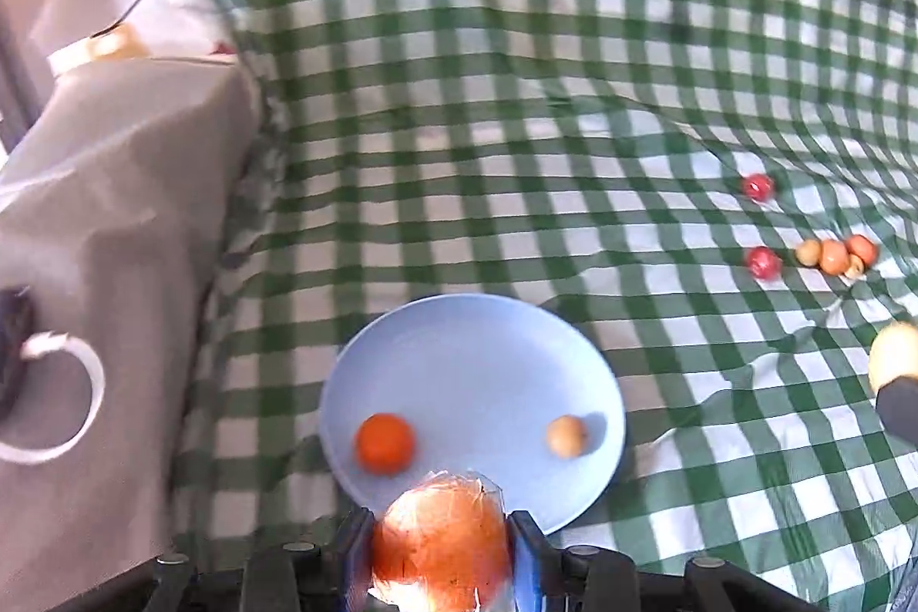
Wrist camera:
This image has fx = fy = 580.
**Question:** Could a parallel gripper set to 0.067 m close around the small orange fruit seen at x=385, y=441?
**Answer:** Yes.

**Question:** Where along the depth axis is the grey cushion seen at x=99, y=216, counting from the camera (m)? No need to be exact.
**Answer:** 0.29 m.

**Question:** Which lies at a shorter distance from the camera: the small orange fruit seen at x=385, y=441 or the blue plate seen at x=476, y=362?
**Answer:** The small orange fruit.

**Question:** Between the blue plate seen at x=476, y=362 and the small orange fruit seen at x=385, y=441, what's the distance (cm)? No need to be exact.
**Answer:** 10 cm.

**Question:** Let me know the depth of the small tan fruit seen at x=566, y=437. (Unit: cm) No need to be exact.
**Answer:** 35 cm.

